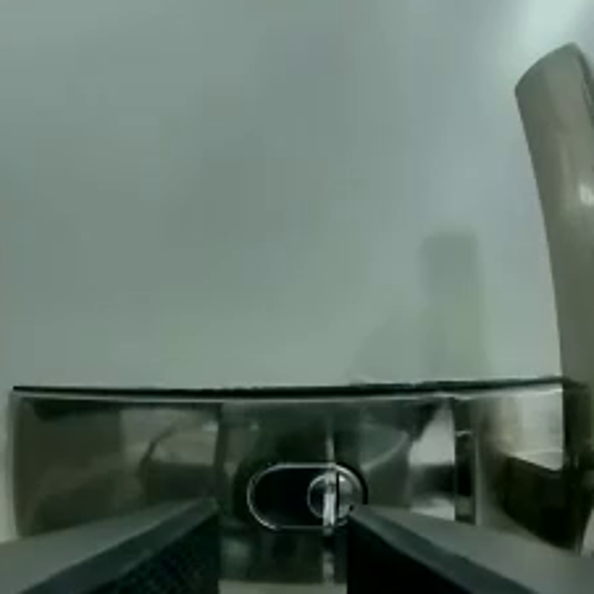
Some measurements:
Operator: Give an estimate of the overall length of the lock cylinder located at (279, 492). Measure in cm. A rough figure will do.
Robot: 4 cm
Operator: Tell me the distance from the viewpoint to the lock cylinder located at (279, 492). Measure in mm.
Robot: 128 mm
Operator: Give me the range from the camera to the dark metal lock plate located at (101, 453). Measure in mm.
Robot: 137 mm
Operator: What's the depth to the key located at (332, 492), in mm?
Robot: 126 mm
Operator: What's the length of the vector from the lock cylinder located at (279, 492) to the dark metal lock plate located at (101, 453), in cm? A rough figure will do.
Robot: 7 cm
